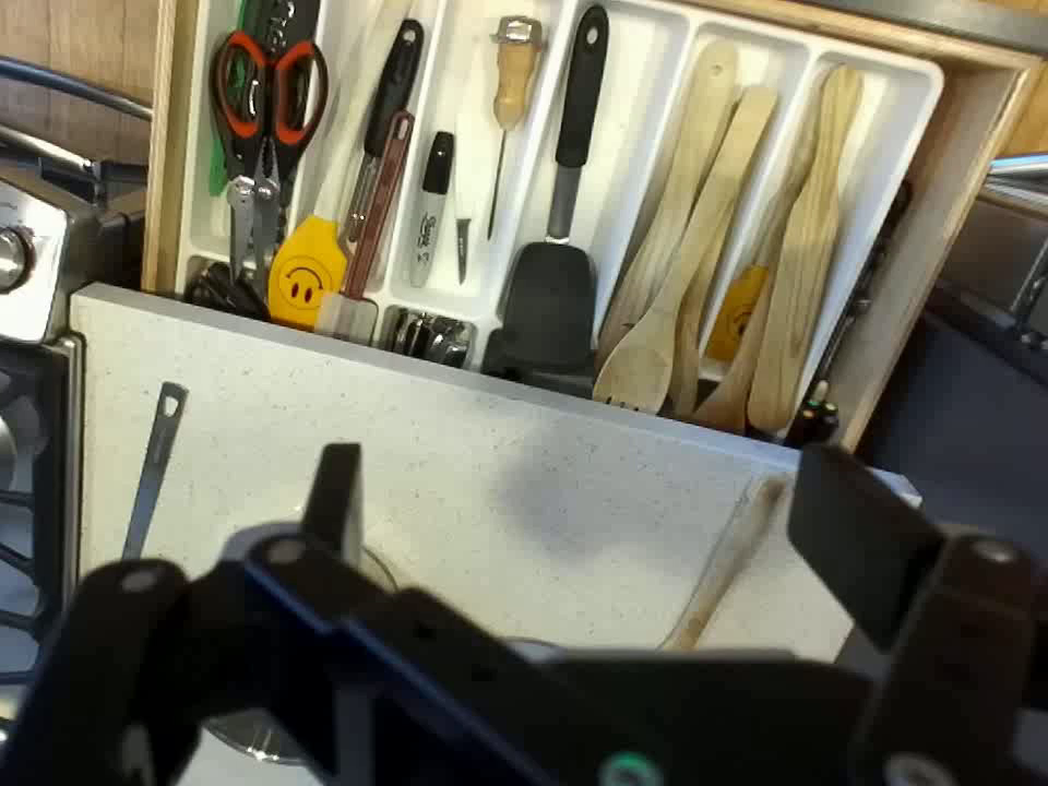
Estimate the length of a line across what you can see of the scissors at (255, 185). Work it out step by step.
Real size ≈ 18.2 cm
Edges: (242, 278), (273, 59)
Size in the image = √((273 − 242)² + (278 − 59)²) = 221 px
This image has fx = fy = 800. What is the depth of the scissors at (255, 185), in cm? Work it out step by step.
Depth = focal length × real size / size in the image = 800 × 18.2 / 221 = 65.9 cm
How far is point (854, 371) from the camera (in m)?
0.663
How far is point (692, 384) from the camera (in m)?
0.694
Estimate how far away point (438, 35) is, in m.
0.629
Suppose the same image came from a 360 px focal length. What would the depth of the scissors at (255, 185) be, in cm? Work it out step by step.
Depth = focal length × real size / size in the image = 360 × 18.2 / 221 = 29.6 cm
